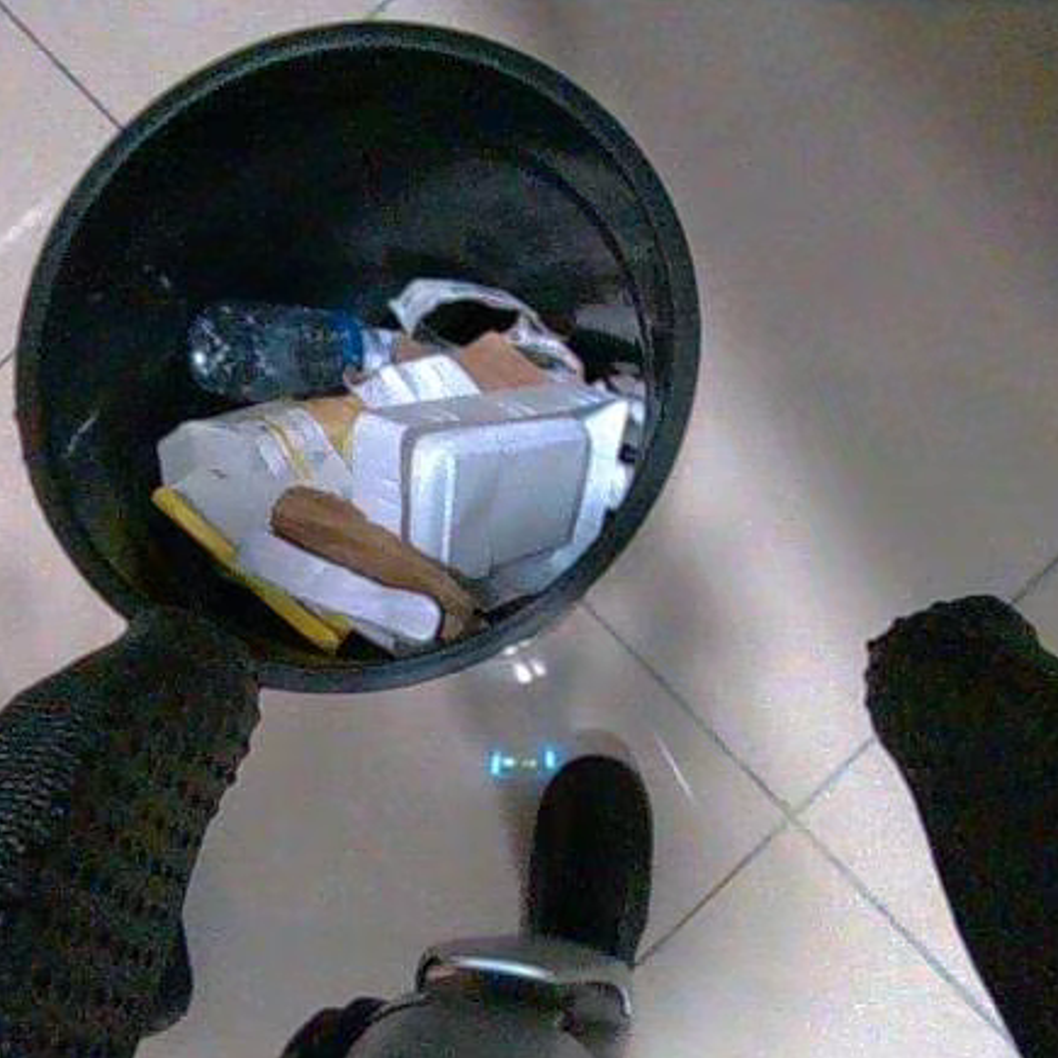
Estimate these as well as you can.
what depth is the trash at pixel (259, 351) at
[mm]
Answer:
The distance from the camera to the trash at pixel (259, 351) is 492 mm.
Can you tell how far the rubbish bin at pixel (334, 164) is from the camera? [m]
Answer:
The z-distance from the camera to the rubbish bin at pixel (334, 164) is 0.479 m.
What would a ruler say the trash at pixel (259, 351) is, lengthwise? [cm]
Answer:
The estimate for the length of the trash at pixel (259, 351) is 10.6 cm.
